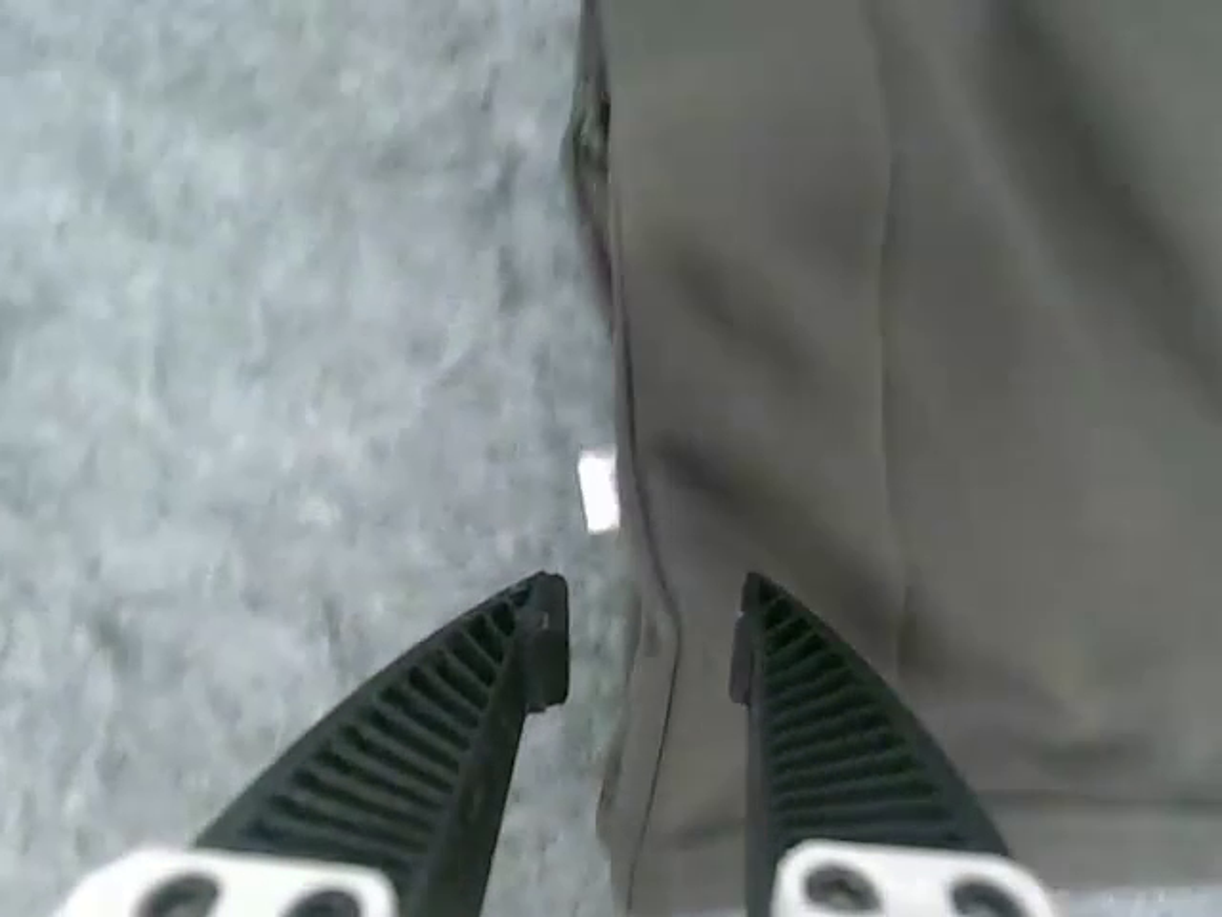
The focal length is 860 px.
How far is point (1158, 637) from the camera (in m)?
0.177
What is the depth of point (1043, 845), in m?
0.180
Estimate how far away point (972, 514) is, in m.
0.174
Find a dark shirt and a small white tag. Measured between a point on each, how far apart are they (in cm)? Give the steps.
Dark shirt: pixel (919, 381), depth ≈ 16.9 cm
Small white tag: pixel (596, 491), depth ≈ 17.9 cm
Gap across the image ≈ 6.7 cm
Depth gap = 17.9 − 16.9 = 1.0 cm
Total distance = √(gap across the image² + depth gap²) = √(6.7² + 1.0²) = 6.8 cm
